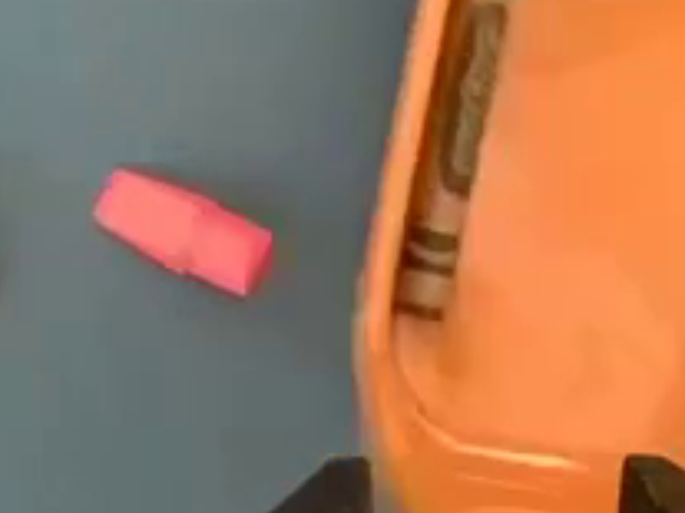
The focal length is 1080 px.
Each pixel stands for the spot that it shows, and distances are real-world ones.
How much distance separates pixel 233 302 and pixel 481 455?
1.81 inches

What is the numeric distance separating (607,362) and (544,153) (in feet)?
0.117

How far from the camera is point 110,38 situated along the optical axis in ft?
0.527

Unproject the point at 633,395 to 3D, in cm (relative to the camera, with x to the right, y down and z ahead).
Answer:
(4.8, 2.3, 17.6)

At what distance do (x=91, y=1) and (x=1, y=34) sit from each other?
0.53 inches

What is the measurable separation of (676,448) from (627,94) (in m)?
0.059

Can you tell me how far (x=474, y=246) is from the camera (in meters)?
0.170

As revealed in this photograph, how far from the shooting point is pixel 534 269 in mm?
172

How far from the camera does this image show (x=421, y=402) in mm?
169

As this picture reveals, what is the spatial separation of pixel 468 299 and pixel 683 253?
0.038 meters

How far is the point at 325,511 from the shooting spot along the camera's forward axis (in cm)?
8.9

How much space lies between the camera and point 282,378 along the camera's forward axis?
0.549 feet

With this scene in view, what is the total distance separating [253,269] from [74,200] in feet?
0.094

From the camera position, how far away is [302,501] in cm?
9.1

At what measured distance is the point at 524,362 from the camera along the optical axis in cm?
17.3

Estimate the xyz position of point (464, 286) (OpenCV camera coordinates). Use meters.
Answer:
(0.019, 0.005, 0.170)

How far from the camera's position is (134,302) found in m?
0.163

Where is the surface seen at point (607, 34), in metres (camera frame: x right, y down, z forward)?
(0.042, -0.035, 0.172)
